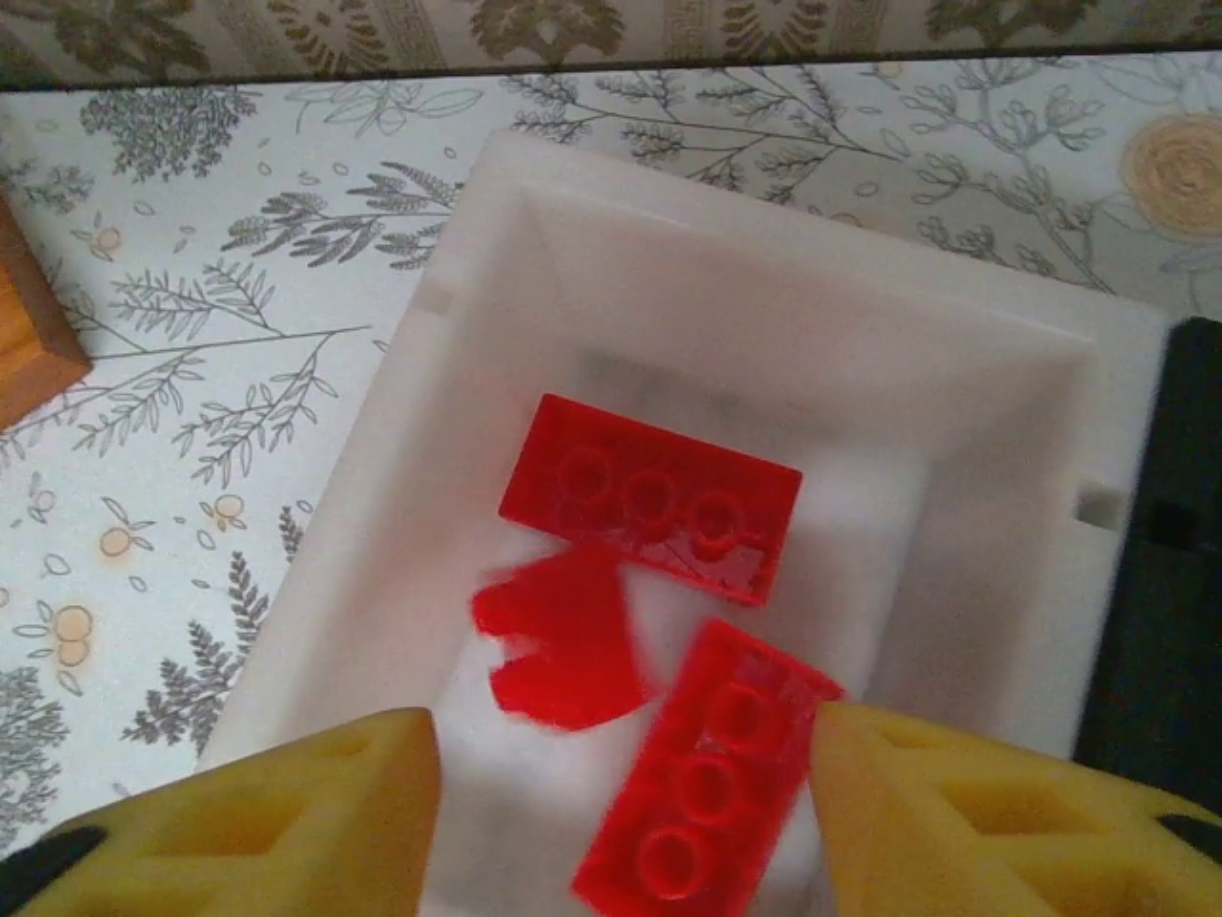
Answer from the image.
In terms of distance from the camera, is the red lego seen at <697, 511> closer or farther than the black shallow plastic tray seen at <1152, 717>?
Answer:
farther
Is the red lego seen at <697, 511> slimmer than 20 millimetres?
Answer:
no
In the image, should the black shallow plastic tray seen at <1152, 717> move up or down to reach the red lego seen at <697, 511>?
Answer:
up
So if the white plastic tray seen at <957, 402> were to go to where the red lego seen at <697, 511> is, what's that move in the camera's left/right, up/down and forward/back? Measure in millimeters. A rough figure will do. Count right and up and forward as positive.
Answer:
[-49, -23, 22]
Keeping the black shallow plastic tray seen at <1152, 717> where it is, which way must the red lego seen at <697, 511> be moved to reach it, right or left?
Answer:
right
